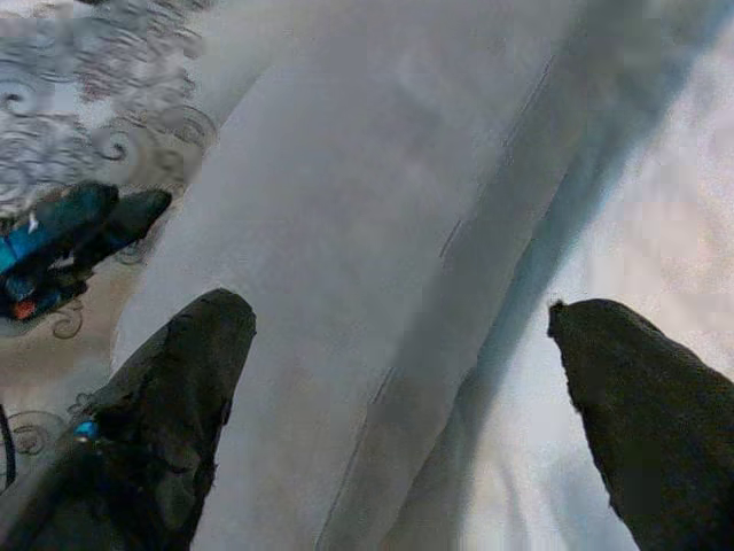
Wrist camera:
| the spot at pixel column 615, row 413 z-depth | 3.1 in |
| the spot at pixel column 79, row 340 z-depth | 14.6 in |
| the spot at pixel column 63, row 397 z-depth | 14.5 in |
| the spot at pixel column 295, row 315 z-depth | 8.2 in |
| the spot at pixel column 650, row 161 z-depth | 9.3 in |
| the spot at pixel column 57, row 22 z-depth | 15.1 in |
